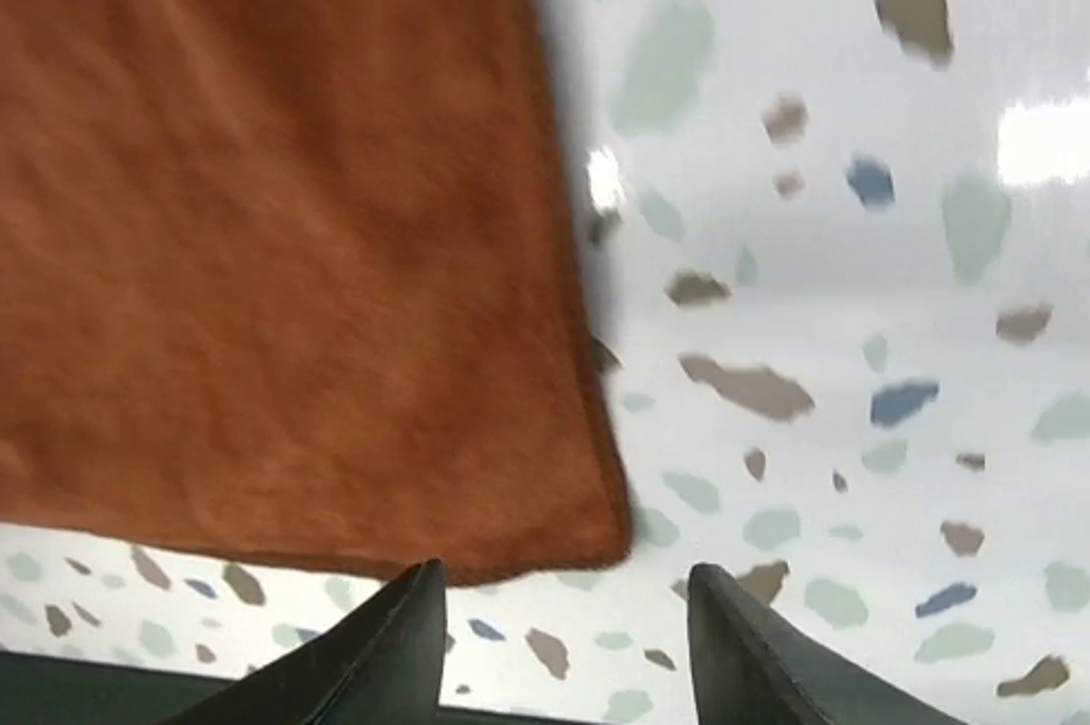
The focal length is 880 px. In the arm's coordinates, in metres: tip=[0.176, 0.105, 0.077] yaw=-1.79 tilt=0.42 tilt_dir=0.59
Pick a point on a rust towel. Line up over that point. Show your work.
Rust towel: pixel (209, 242)
Going straight down, the gripper lands at: (665, 382)
Gap right in the picture ≈ -0.115 m
Gap up in the picture ≈ 0.025 m
Picture right, in the arm's axes = (cos(yaw), sin(yaw)) = (cos(-1.79), sin(-1.79)) = (-0.217, -0.976)
Picture up, in the arm's axes = (-sin(yaw), cos(yaw)) = (0.976, -0.217)
Move = gap right × picture right + gap up × picture up = -0.115 × (-0.217, -0.976) + 0.025 × (0.976, -0.217) = (0.049, 0.107) m
Target = tip + move = (0.176, 0.105) + (0.049, 0.107) = (0.225, 0.212) m
Distance to move = √(0.049² + 0.107²) = 0.118 m
Lined up to begin with (within 0.02 m)? 0.118 ≥ 0.02, so no
